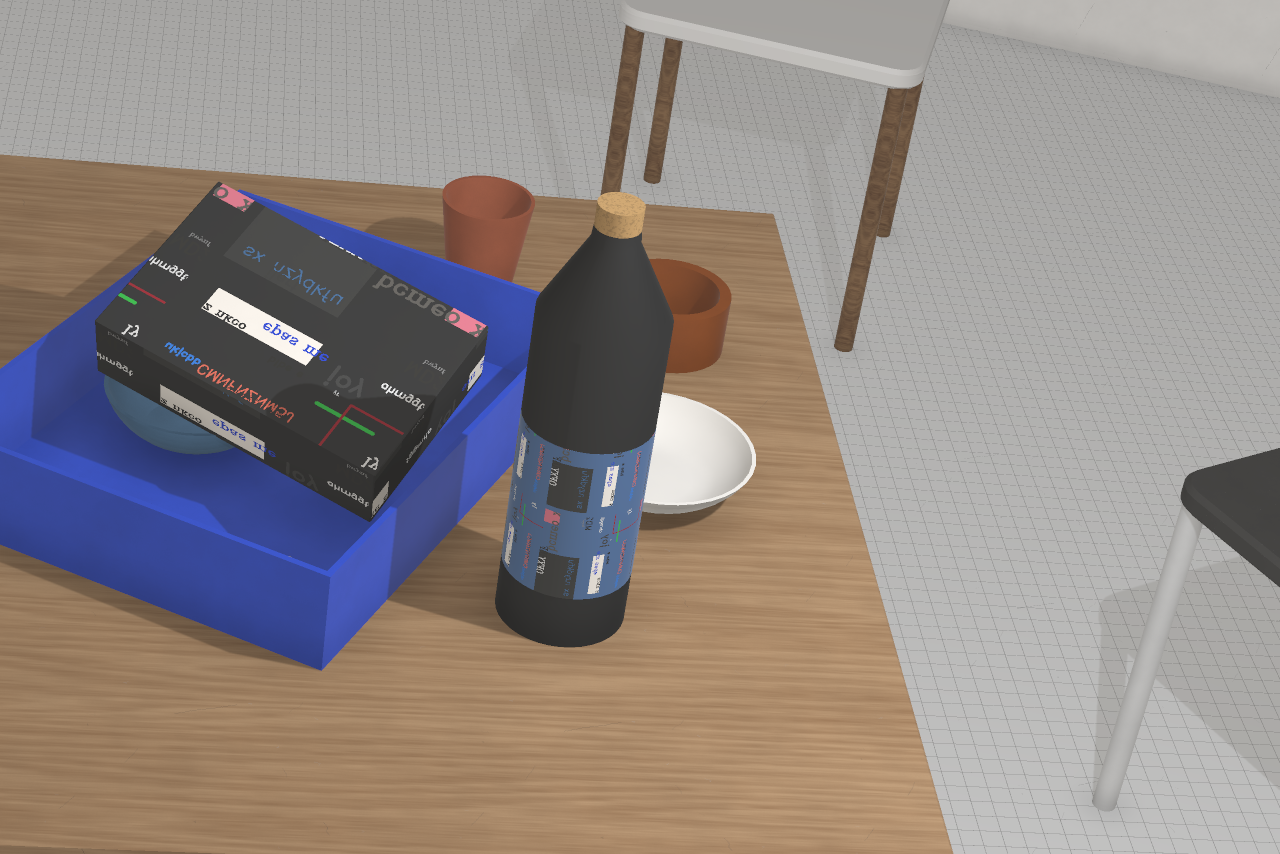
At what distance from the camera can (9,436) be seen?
1.859 metres

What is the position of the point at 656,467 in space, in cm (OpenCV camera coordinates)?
(1.2, 3.0, 196.5)

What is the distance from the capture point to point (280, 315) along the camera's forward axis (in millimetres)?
1848

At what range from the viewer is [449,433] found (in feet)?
6.452

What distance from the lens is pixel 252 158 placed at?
4210 mm

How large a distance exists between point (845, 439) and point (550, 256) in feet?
5.252

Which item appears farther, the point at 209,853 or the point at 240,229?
the point at 240,229

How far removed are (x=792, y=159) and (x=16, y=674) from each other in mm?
2926

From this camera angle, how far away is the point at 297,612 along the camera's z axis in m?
1.707

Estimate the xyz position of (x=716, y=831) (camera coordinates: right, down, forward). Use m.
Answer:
(0.047, 0.248, 1.646)

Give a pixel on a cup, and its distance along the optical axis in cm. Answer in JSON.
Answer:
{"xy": [486, 223], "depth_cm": 208.5}

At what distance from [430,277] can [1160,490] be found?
1.953 meters

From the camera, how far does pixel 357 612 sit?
1.749 m

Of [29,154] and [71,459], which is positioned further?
[29,154]

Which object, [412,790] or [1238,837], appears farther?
[1238,837]

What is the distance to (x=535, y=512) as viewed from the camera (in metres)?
1.730

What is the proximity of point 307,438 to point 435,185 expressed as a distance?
2457 mm

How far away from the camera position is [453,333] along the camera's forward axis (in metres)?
1.859
